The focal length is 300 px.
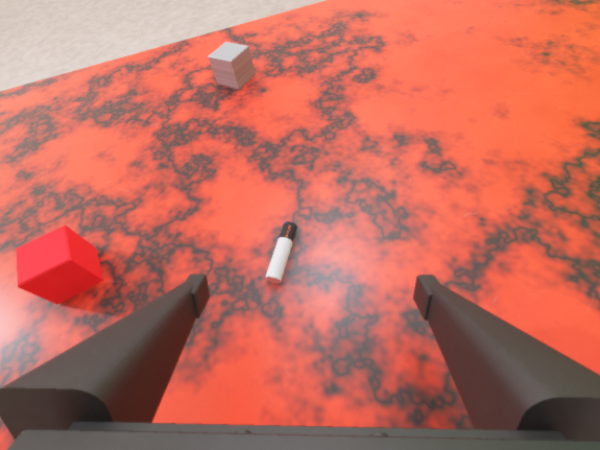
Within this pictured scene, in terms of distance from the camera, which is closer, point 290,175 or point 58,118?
point 290,175

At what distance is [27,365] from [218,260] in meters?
0.134

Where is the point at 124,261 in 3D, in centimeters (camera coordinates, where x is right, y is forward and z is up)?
(-13.1, 22.7, -2.7)

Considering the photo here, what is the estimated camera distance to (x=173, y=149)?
294mm

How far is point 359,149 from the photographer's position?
10.39 inches

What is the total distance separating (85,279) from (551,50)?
0.467m

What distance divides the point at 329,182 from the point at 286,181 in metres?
0.036

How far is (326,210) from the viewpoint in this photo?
23.1cm

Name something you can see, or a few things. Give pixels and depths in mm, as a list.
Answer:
- battery (281, 253): 203 mm
- cube (57, 265): 191 mm

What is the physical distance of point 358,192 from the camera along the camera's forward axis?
23.7 cm

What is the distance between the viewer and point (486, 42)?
33.3cm

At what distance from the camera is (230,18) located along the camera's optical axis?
221.8cm

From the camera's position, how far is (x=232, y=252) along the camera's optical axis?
22.0 cm

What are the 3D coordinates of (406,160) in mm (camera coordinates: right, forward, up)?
(88, 251, 53)

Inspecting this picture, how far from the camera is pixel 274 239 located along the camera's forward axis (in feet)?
0.728

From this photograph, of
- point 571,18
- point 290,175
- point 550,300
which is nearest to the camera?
point 550,300

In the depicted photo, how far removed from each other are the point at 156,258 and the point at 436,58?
0.337 metres

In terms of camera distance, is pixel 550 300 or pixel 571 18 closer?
pixel 550 300
